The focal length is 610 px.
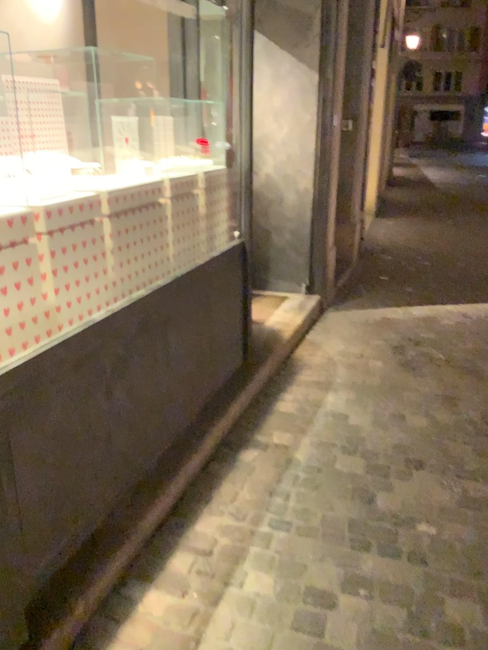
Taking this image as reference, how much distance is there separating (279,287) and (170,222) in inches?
82.1

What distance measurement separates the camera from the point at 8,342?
1761 millimetres

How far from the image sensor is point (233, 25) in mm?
2906

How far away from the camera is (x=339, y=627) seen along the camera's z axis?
1747 mm

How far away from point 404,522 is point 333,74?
3.39 m

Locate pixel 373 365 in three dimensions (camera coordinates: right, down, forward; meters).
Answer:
(0.80, 0.25, 3.75)

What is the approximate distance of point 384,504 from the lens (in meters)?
2.34

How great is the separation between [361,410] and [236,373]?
697mm

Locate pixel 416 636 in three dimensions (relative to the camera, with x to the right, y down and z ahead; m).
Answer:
(0.49, 0.89, 1.73)

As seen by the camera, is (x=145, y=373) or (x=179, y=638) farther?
(x=145, y=373)

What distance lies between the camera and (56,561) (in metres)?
1.83

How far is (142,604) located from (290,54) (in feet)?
12.2

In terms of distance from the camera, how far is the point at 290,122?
4.42 metres

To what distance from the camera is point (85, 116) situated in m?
2.73

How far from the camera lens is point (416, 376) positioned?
360 cm

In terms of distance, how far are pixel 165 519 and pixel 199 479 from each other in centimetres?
31

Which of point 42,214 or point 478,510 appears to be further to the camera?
point 478,510

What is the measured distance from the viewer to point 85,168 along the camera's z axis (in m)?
2.54

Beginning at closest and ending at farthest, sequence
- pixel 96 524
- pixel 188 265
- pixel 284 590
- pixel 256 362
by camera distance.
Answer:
pixel 284 590 < pixel 96 524 < pixel 188 265 < pixel 256 362

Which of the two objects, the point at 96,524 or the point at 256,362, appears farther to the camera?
the point at 256,362

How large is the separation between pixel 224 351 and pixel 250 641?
5.44 feet

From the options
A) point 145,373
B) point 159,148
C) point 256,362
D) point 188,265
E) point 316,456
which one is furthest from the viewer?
point 256,362

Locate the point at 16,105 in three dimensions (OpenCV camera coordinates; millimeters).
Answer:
(-901, -870, 2405)
